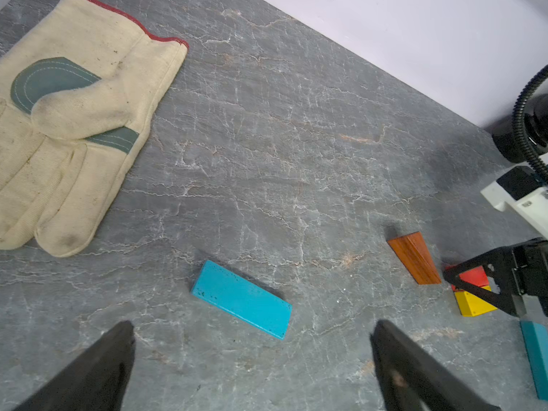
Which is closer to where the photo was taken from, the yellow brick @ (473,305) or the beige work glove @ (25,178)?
The beige work glove
